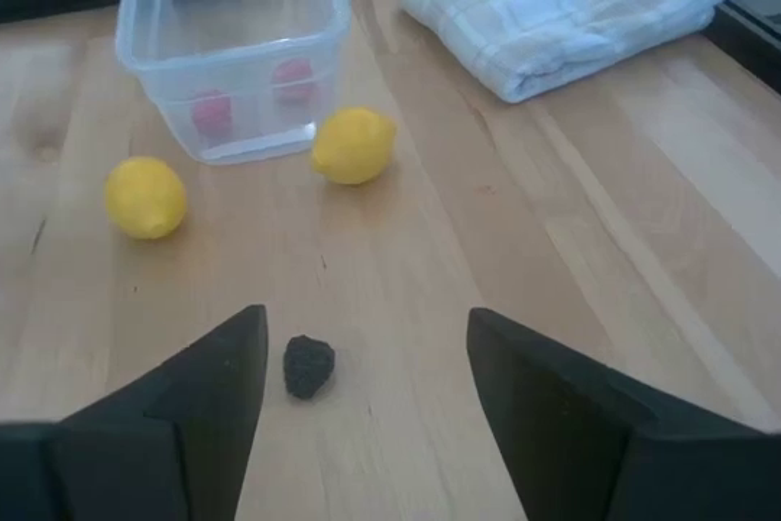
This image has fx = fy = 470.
The distance from the camera to the small dark berry at x=307, y=356 is 209 millimeters.
Edge to edge, the small dark berry at x=307, y=356 spans 22 millimeters.
The estimated distance from the small dark berry at x=307, y=356 to the white checked cloth at x=528, y=44 is 244 millimeters.
